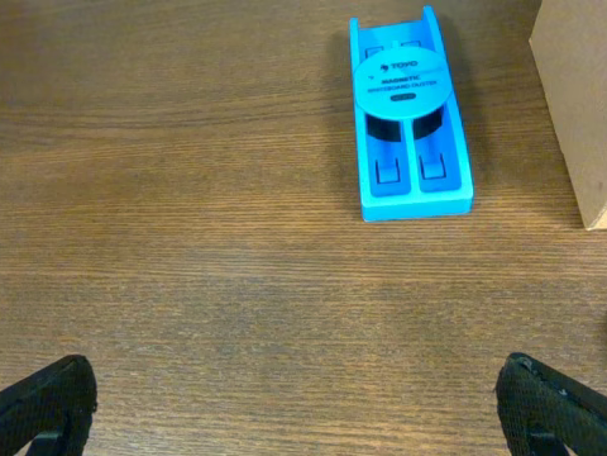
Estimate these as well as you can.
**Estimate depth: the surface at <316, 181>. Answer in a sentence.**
The camera depth at the surface at <316, 181> is 23.2 centimeters.

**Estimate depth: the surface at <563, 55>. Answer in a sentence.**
The camera depth at the surface at <563, 55> is 20.5 centimeters.

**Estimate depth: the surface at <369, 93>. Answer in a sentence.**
The camera depth at the surface at <369, 93> is 22.0 centimeters.

